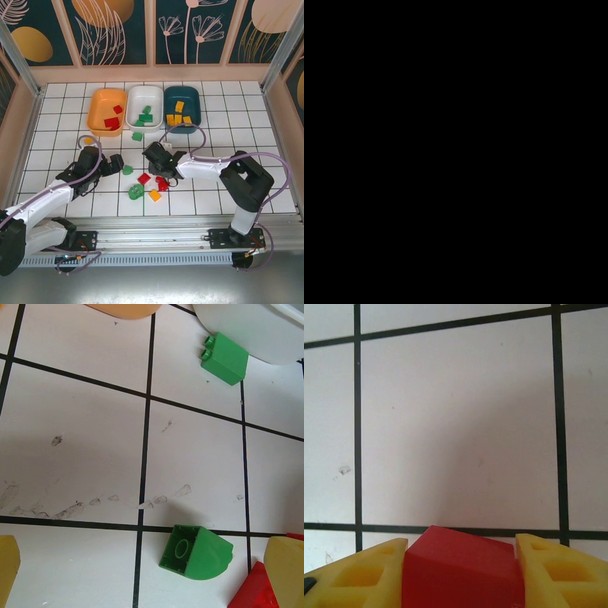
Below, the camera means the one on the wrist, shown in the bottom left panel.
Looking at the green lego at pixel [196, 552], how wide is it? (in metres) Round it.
Close to 0.04m.
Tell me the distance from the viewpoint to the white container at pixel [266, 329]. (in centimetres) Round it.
Roughly 21cm.
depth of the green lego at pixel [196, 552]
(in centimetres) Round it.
15cm.
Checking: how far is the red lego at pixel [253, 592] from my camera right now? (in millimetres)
Looks like 184mm.
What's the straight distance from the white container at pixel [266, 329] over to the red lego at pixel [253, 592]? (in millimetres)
Looks like 213mm.
